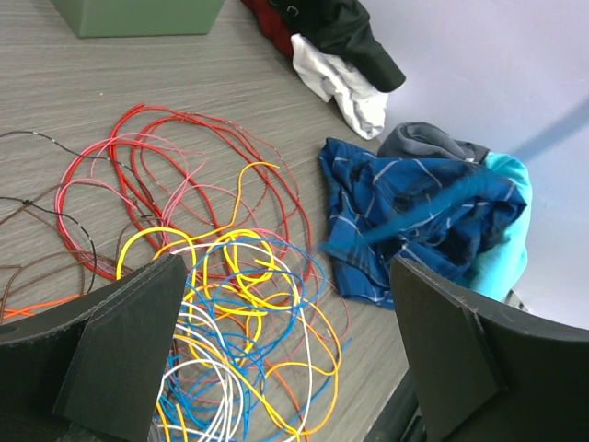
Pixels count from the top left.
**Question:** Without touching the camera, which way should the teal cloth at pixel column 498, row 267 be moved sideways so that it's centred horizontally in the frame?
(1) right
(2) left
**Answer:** 2

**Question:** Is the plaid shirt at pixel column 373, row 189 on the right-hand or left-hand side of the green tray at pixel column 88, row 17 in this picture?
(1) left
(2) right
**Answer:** 2

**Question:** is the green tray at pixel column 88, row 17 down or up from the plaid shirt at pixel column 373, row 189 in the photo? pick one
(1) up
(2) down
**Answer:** 1

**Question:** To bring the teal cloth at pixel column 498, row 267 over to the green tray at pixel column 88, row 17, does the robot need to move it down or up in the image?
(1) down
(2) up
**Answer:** 2

